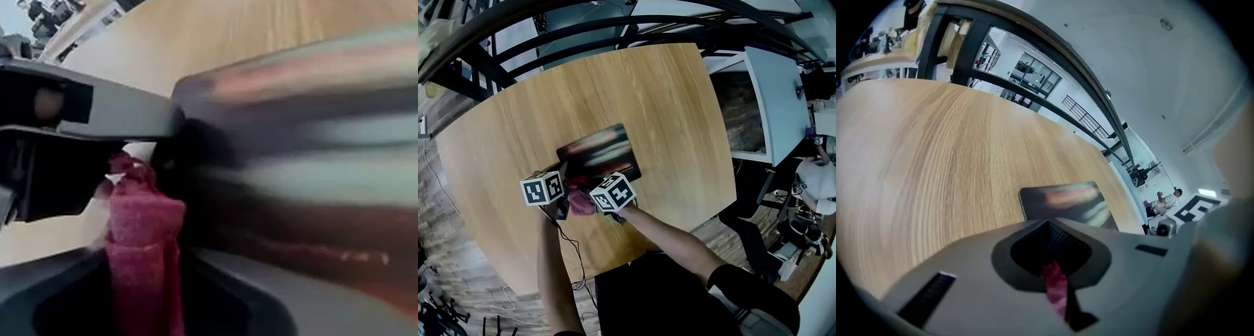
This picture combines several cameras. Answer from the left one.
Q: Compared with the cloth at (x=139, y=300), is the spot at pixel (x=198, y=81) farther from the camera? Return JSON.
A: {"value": true}
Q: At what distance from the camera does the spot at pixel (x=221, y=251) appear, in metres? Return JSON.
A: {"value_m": 0.109}
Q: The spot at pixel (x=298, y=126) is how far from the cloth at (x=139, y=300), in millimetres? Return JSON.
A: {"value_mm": 109}
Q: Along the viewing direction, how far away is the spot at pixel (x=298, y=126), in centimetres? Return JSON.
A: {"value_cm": 11.8}
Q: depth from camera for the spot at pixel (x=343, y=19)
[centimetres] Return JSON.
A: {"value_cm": 13.0}
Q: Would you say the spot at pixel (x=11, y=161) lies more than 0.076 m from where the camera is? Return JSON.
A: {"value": true}
